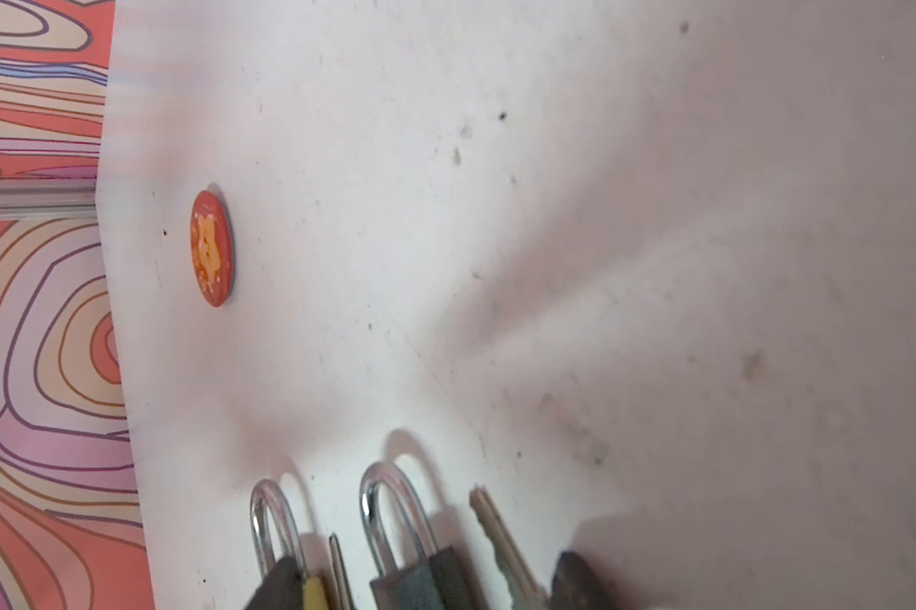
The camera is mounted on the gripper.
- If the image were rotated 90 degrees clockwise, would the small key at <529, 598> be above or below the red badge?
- Below.
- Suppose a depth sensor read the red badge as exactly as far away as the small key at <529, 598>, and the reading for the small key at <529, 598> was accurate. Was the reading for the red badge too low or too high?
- Too low.
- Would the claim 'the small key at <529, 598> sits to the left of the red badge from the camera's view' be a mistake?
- Yes.
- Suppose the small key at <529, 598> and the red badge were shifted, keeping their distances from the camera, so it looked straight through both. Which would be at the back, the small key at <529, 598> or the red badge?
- The red badge.
